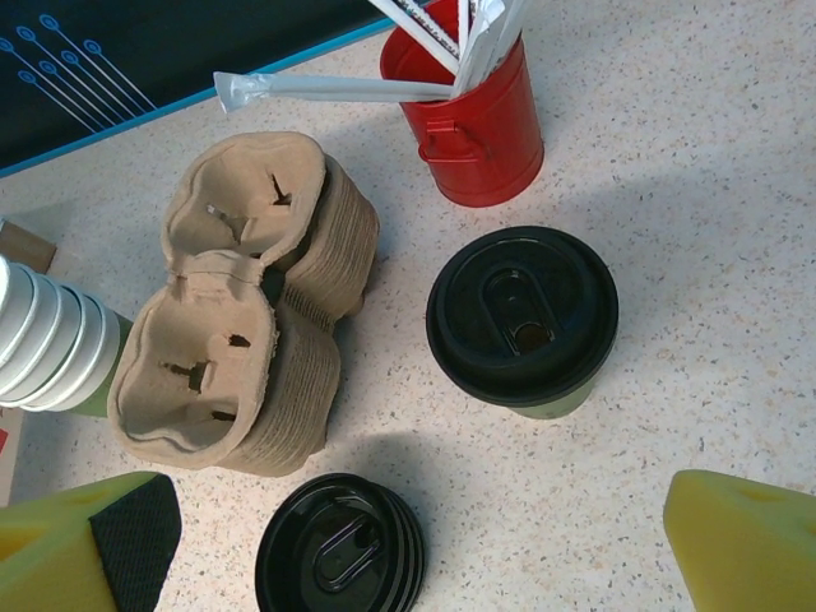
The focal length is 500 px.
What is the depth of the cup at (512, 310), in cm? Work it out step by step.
Physical size ≈ 8.4 cm
Opposite edges: (440, 274), (606, 357)
Size in the image = √((606 − 440)² + (357 − 274)²) = 186 px
Depth = focal length × physical size / size in the image = 500 × 8.4 / 186 = 22.6 cm
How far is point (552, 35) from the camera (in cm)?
44.2
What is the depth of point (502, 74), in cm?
29.6
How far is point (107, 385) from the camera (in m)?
0.338
